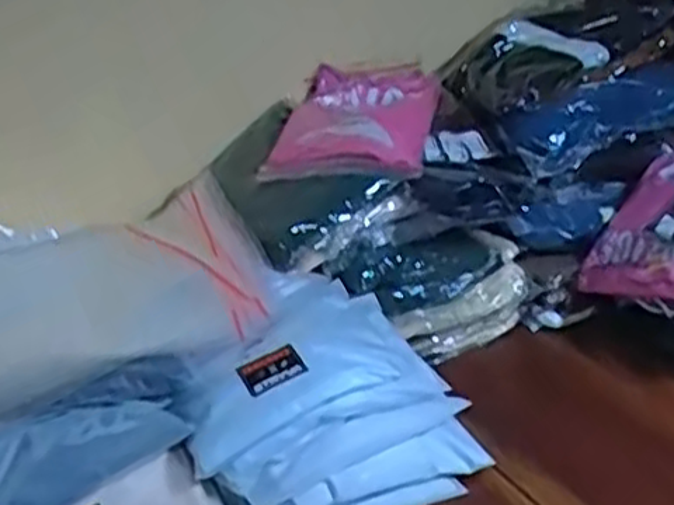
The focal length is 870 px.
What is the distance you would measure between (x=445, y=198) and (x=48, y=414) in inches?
19.00

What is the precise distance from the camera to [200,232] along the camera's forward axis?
103.5cm

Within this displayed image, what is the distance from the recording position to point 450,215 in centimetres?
100.5

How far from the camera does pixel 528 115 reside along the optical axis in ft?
3.505

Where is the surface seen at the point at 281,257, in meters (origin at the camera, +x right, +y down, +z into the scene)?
(-0.062, 0.006, 0.971)

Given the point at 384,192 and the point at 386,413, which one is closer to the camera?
the point at 386,413

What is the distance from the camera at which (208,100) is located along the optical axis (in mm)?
1051

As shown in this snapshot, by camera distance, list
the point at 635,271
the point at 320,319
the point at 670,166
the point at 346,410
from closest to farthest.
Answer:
the point at 346,410 → the point at 320,319 → the point at 635,271 → the point at 670,166

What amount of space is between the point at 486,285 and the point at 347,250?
0.198 m

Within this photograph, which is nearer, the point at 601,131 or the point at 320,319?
the point at 320,319

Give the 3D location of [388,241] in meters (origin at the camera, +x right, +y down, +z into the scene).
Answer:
(0.060, -0.012, 1.011)

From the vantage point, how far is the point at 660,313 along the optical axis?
3.379 feet

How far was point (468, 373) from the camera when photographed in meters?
1.075

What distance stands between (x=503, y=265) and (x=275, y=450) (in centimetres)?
42.0

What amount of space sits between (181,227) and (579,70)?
537mm

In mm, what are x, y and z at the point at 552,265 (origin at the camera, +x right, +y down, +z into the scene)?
(288, 18, 1149)

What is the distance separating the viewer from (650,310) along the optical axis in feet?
3.380

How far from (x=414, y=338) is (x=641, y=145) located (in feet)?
1.397

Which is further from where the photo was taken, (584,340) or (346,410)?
(584,340)

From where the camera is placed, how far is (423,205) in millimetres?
1007

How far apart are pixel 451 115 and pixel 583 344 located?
1.118 feet

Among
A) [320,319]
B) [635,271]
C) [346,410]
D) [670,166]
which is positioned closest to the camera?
[346,410]

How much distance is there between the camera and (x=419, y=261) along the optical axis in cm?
102.7
